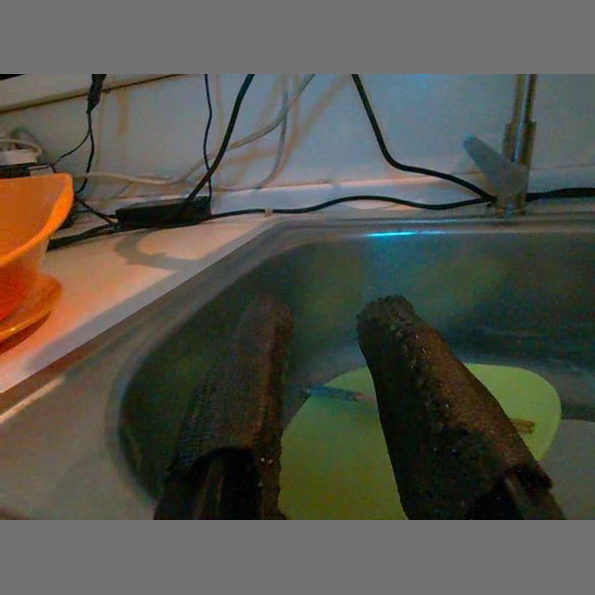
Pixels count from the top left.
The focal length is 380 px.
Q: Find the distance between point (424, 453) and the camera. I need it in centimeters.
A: 6
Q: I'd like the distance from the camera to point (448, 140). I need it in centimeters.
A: 41
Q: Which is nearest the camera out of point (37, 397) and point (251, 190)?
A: point (37, 397)
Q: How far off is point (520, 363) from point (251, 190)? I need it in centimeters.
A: 40
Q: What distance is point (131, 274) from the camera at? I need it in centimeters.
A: 36
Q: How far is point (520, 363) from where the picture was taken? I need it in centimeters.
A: 38
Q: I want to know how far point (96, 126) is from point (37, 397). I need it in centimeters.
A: 54
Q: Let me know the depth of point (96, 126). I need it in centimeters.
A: 58
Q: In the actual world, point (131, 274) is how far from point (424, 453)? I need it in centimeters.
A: 35
